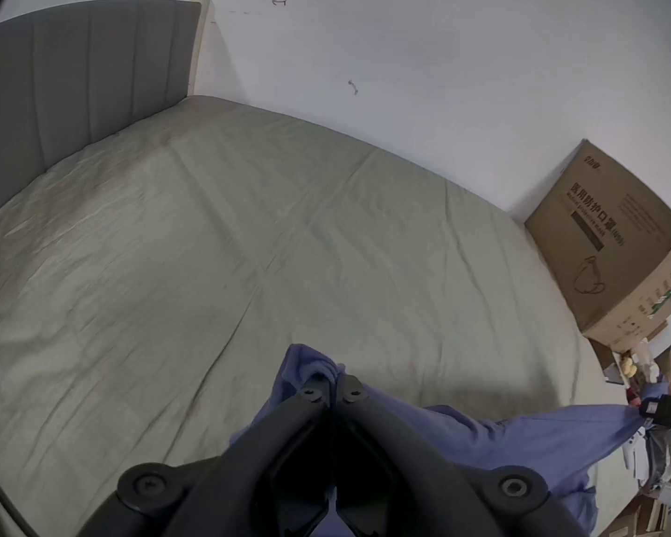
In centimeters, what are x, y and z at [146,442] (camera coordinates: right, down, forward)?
(-17.3, 16.1, 16.8)

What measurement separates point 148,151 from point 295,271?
1.434 feet

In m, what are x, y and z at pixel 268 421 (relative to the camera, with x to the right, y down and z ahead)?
(-0.021, 0.050, 0.075)

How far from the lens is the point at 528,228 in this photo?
3.189 ft

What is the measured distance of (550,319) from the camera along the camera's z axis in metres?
0.545

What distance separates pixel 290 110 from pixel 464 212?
2.270ft

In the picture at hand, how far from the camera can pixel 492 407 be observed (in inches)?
12.39

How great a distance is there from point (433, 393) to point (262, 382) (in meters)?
0.214

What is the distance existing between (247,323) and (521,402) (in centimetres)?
44.9

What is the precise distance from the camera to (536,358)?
1.384 ft

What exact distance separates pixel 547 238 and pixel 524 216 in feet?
0.620

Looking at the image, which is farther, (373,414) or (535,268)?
(535,268)

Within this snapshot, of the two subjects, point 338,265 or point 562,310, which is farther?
point 562,310

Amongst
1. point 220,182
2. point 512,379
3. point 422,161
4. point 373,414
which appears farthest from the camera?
point 422,161

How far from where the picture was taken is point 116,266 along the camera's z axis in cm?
26.5

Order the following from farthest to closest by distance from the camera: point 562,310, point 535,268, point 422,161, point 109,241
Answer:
point 422,161 > point 535,268 > point 562,310 > point 109,241

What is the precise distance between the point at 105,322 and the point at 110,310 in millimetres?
16

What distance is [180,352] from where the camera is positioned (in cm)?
23.9

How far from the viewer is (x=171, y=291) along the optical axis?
279mm

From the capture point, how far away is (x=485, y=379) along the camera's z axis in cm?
34.7

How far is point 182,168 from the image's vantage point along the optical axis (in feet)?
1.425

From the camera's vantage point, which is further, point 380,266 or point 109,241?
point 380,266

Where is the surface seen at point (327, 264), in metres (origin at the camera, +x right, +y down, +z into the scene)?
(-0.012, -0.006, 0.398)
